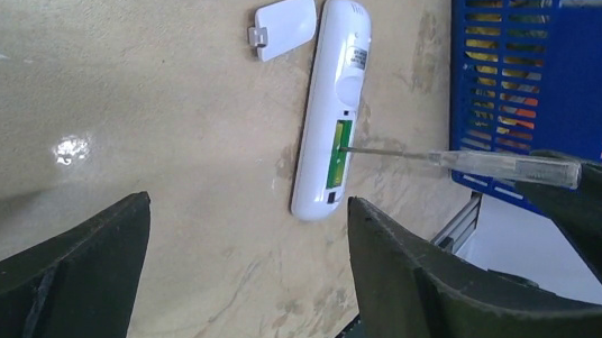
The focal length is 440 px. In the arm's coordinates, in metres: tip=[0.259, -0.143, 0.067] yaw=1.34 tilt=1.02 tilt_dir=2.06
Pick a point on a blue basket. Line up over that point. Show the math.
Blue basket: pixel (537, 21)
Where the gripper would land: (141, 169)
Offset right in the picture ≈ 0.399 m
Offset up in the picture ≈ 0.064 m
Picture right, in the arm's axes = (cos(yaw), sin(yaw)) = (cos(1.34), sin(1.34)) = (0.229, 0.973)
Picture up, in the arm's axes = (-sin(yaw), cos(yaw)) = (-0.973, 0.229)
Move = offset right × picture right + offset up × picture up = 0.399 × (0.229, 0.973) + 0.064 × (-0.973, 0.229) = (0.029, 0.403) m
Target = tip + move = (0.259, -0.143) + (0.029, 0.403) = (0.288, 0.260) m
Length of the move = √(0.029² + 0.403²) = 0.404 m
Lined up already (within 0.02 m)? 0.404 ≥ 0.02, so no
